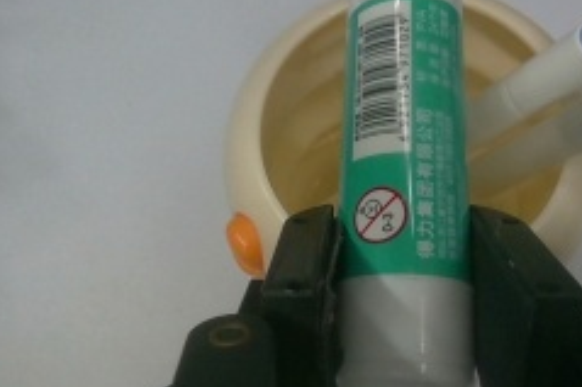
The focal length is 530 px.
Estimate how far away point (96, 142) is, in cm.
25.0
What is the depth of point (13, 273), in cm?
23.4
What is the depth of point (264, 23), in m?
0.26
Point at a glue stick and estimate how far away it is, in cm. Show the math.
Location: (403, 288)
Endpoints: (342, 187), (466, 187)
Size in pixels = 466 − 342 = 124 px
True size ≈ 2.2 cm
Distance from the camera = focal length × true size / size in pixels = 530 × 2.2 / 124 = 9.4 cm
